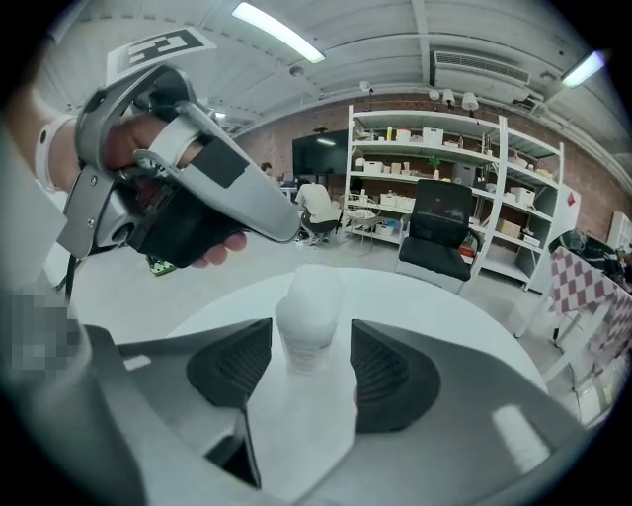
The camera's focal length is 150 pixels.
Looking through the camera, point (415, 167) is about 6 feet away.
Seen from the camera, point (394, 157) lies at a depth of 6 feet.
From the lens, point (277, 250) is about 6 feet away.
